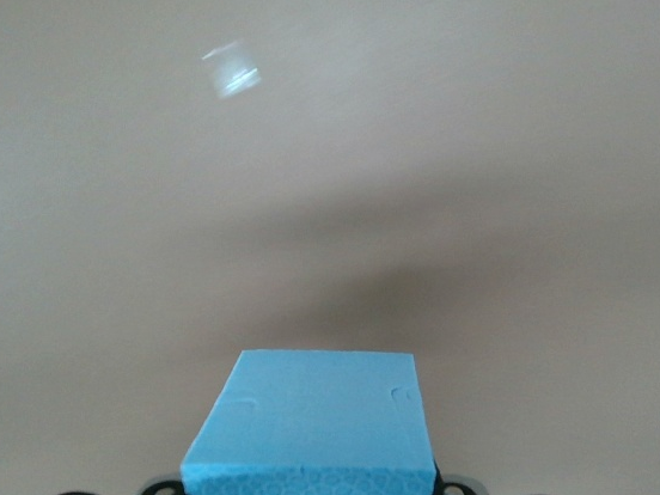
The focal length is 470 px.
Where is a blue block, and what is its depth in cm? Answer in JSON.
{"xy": [309, 459], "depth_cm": 11.7}
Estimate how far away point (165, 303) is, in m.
0.361
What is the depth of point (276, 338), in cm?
37.1
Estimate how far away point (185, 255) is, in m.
0.349
